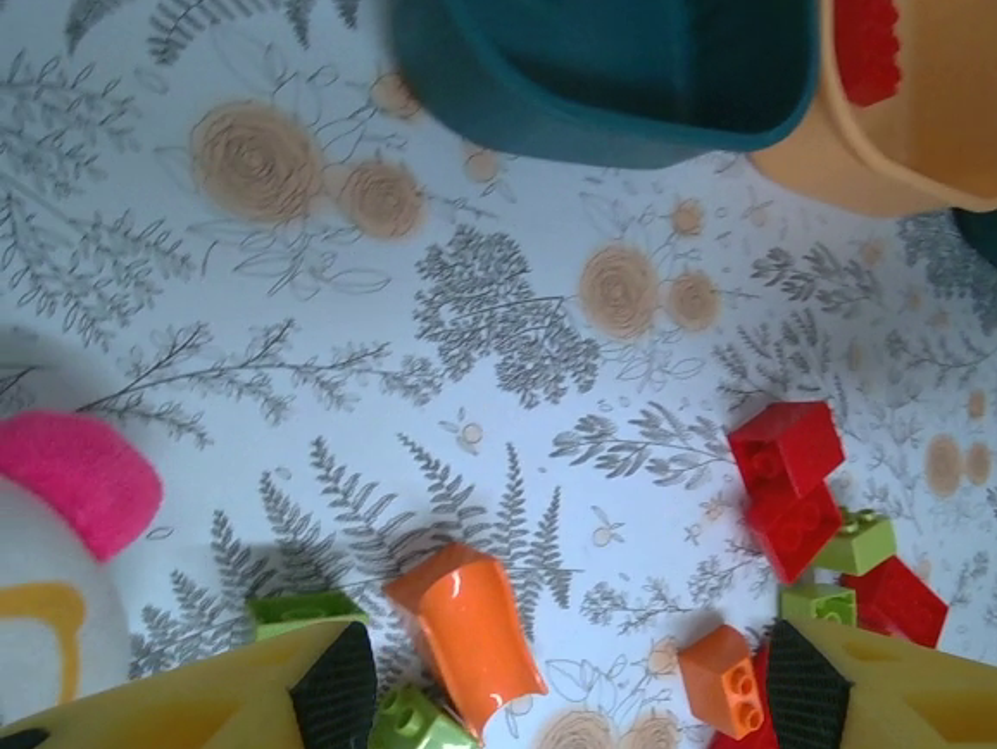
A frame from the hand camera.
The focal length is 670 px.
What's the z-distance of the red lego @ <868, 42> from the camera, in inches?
~13.8 inches
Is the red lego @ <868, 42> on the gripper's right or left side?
right
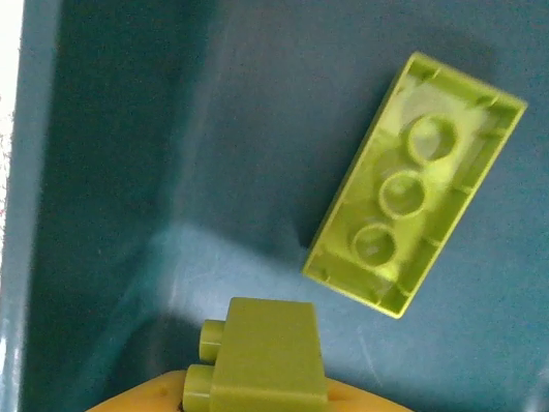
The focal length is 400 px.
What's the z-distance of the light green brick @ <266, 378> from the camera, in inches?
~2.7 inches
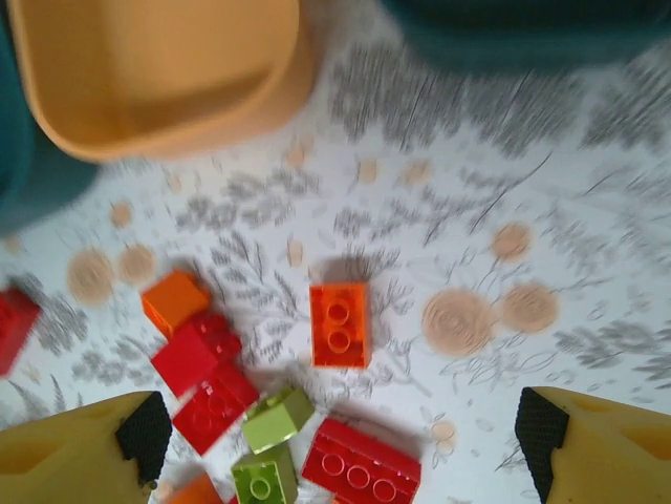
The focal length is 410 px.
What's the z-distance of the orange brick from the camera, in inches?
~9.3 inches
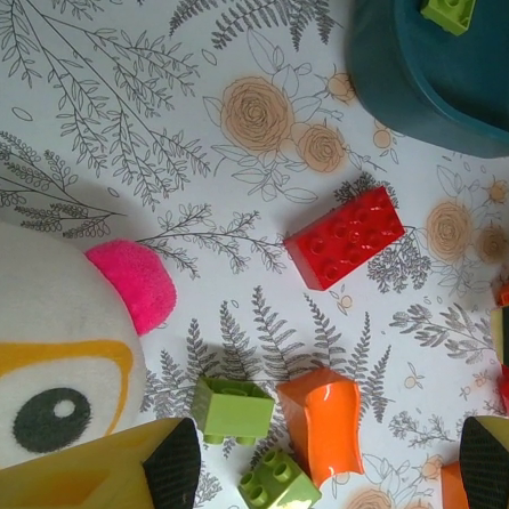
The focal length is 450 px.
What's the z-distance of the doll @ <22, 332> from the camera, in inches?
~5.1 inches
